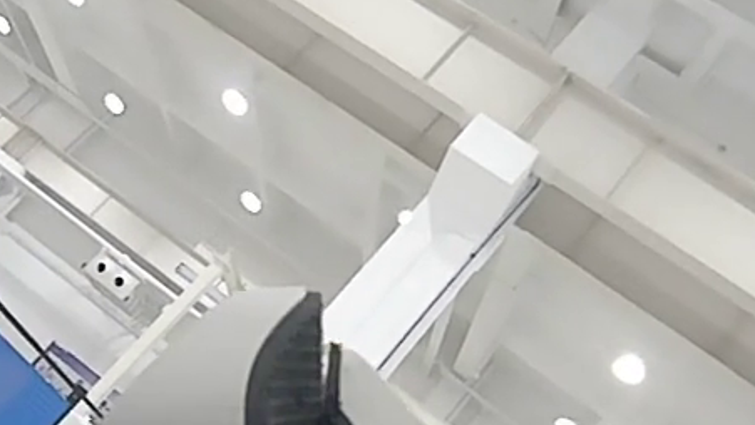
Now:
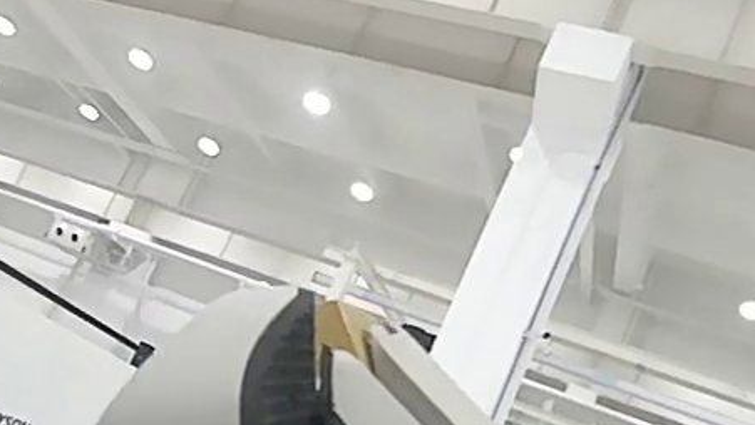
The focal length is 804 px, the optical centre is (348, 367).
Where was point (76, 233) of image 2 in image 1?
out of view
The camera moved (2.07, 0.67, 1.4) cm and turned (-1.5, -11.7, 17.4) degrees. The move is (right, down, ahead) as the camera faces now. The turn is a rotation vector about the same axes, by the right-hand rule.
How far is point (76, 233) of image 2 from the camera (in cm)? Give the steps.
Same point in image 1: out of view, so can't triangulate
Estimated depth ~ 767.1 cm
